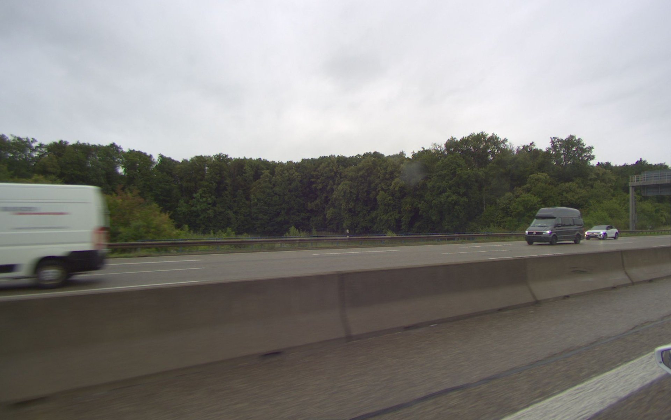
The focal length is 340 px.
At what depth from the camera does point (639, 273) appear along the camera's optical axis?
8.71 metres

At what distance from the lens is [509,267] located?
6.23 m

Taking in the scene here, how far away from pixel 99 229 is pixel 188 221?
211cm

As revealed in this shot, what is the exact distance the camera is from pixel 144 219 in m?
9.27

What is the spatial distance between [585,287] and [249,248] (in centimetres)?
1797

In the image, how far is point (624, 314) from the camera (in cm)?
541

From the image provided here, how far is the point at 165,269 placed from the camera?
9393 millimetres

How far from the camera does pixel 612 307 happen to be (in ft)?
19.1

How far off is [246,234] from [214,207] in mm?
15008

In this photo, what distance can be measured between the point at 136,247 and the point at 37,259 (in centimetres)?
202

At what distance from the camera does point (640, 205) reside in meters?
74.6

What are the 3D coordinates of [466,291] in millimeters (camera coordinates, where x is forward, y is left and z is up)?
(5563, -2080, -1228)

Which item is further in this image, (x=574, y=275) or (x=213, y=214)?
(x=213, y=214)

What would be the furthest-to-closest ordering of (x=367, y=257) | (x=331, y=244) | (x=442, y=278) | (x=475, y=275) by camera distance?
1. (x=331, y=244)
2. (x=367, y=257)
3. (x=475, y=275)
4. (x=442, y=278)

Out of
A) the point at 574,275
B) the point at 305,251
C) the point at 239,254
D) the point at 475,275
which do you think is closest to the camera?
the point at 475,275

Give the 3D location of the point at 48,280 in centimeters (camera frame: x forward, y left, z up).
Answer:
(855, 719, -162)

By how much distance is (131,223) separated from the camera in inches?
358

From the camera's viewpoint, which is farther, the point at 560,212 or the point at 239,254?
the point at 560,212

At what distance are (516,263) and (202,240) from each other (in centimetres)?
808

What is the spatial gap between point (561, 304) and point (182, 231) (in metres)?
9.14

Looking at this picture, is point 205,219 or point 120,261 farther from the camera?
point 205,219

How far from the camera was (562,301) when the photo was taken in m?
6.55

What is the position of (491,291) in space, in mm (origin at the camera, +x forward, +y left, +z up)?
(5829, -2599, -1287)
